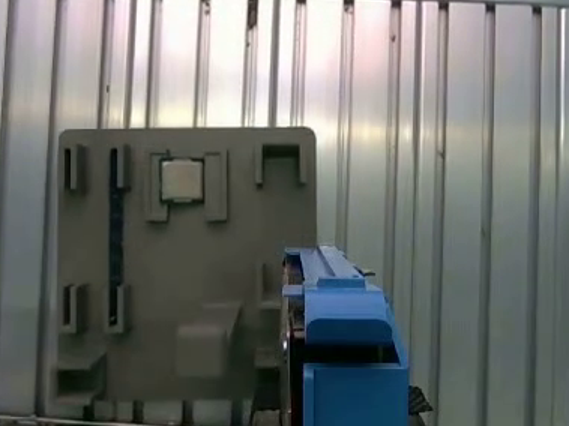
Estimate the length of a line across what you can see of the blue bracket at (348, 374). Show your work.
True size ~ 2.0 cm
Edge pixels: (304, 378), (407, 369)
Size in the image = sqrt((407 - 304)**2 + (378 - 369)**2) = 103 px
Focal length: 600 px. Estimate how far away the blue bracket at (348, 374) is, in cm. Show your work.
Depth = focal length * true size / size in the image = 600 * 2.0 / 103 = 11.7 cm
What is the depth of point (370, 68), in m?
0.498
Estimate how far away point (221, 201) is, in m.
0.473
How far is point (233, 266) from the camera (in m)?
0.478
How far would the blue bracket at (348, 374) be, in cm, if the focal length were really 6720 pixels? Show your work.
Depth = focal length * true size / size in the image = 6720 * 2.0 / 103 = 130.5 cm
